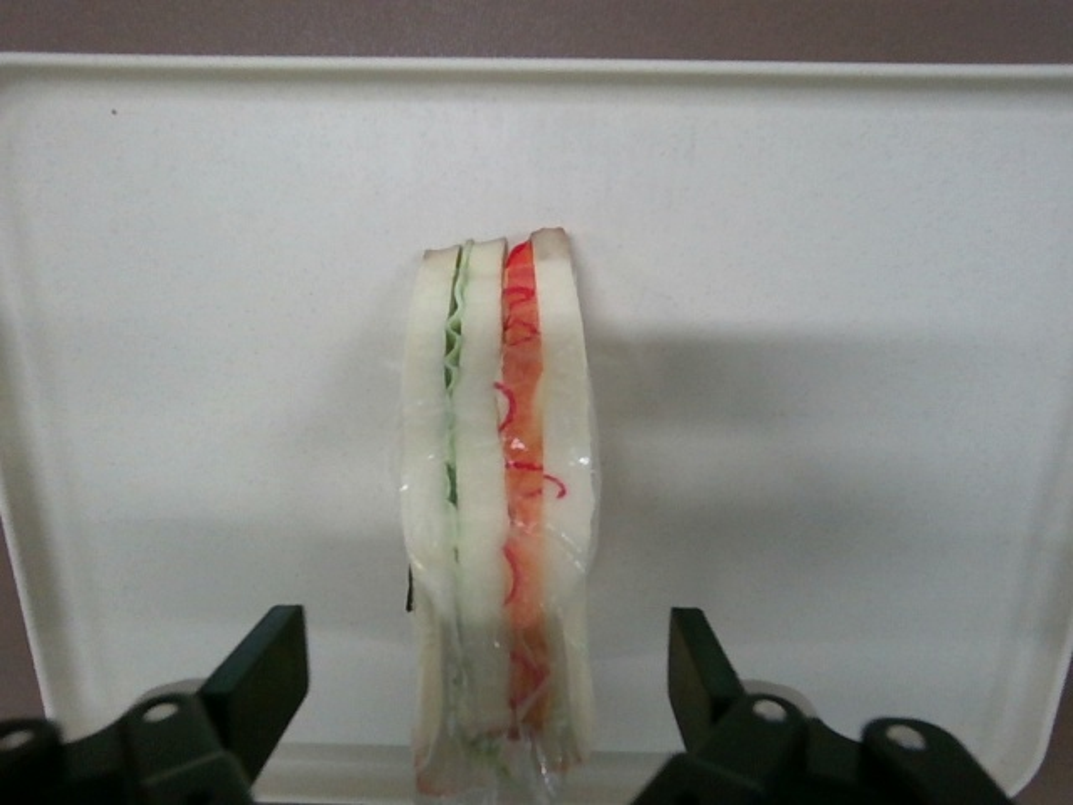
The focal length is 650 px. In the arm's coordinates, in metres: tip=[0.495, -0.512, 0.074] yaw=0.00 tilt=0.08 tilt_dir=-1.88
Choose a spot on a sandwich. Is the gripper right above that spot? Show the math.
Sandwich: pixel (498, 503)
Going straight down, the gripper lands at: (492, 619)
Gap right in the picture ≈ 0.003 m
Gap up in the picture ≈ 0.031 m
Picture right, in the arm's axes = (cos(yaw), sin(yaw)) = (cos(0.00), sin(0.00)) = (1.000, 0.000)
Picture up, in the arm's axes = (-sin(yaw), cos(yaw)) = (0.000, 1.000)
Move = gap right · picture right + gap up · picture up = 0.003 · (1.000, 0.000) + 0.031 · (0.000, 1.000) = (0.003, 0.031) m
Target = tip + move = (0.495, -0.512) + (0.003, 0.031) = (0.498, -0.481) m
Length of the move = √(0.003² + 0.031²) = 0.031 m
Lined up (within 0.02 m)? 0.031 ≥ 0.02, so no
